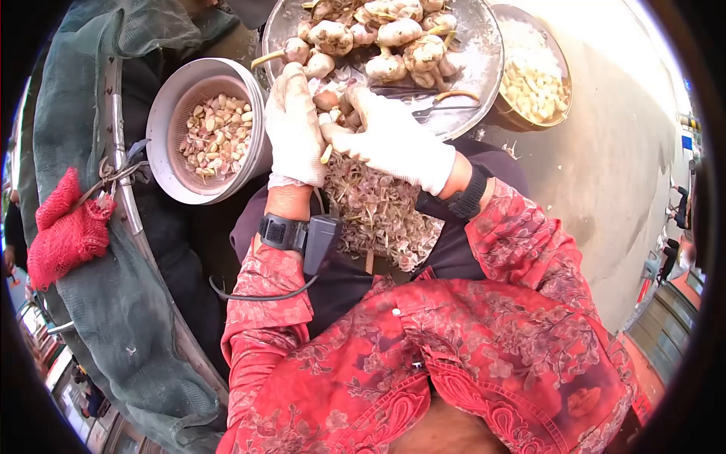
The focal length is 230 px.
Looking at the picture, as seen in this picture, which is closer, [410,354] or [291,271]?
[410,354]

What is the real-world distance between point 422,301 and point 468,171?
16.6 cm

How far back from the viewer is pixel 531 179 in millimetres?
761

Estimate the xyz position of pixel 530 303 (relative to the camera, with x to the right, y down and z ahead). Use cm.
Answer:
(17.7, 9.0, 17.6)

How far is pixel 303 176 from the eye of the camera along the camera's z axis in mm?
233

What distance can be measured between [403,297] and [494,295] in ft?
0.38

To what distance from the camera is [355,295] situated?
0.40 metres

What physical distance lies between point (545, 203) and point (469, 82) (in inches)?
32.70

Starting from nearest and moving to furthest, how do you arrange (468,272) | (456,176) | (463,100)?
(456,176) < (463,100) < (468,272)

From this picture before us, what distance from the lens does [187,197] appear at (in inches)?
15.78

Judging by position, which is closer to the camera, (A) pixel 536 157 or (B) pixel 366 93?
(B) pixel 366 93

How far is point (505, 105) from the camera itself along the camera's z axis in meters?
0.34

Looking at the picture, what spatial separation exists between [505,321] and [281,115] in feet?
1.01

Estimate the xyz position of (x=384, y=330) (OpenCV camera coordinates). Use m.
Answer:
(0.032, 0.132, 0.245)

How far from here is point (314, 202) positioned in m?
0.67

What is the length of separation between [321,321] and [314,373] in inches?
6.81

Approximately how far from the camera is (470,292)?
25.8 cm

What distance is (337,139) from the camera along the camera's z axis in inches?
8.83

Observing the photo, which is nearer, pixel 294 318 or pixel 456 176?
pixel 456 176

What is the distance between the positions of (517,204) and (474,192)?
0.06 meters

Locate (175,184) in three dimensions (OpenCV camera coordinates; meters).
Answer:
(-0.420, -0.073, 0.414)

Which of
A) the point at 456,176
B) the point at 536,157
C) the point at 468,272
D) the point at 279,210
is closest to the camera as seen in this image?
the point at 456,176

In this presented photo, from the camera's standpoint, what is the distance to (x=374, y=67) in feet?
0.97
